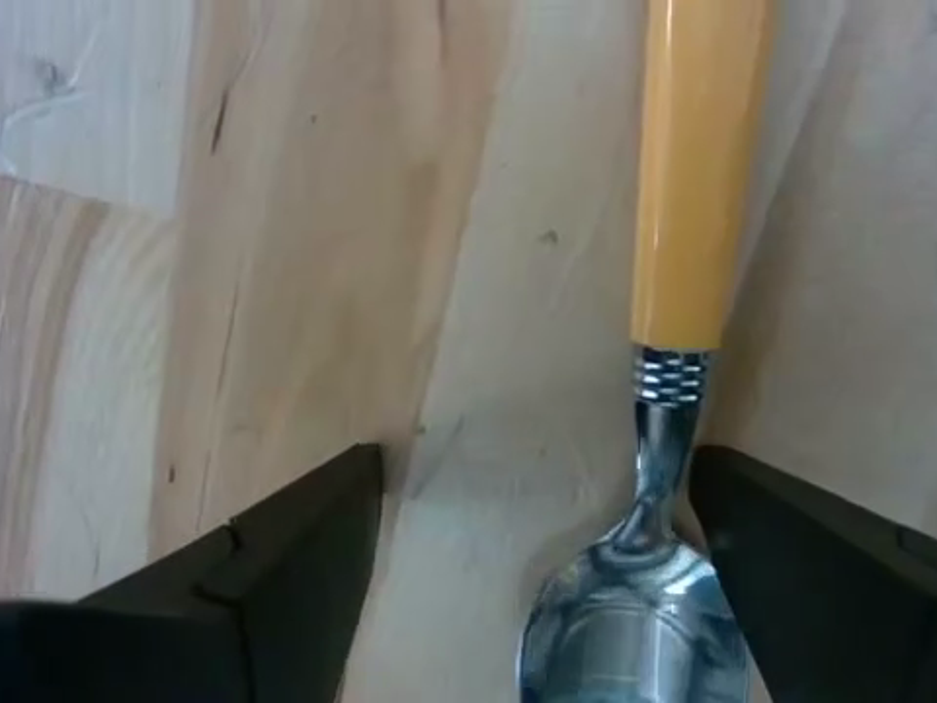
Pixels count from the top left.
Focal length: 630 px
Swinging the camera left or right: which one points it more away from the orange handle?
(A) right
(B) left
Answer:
B
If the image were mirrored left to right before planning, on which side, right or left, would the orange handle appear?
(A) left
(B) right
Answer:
A
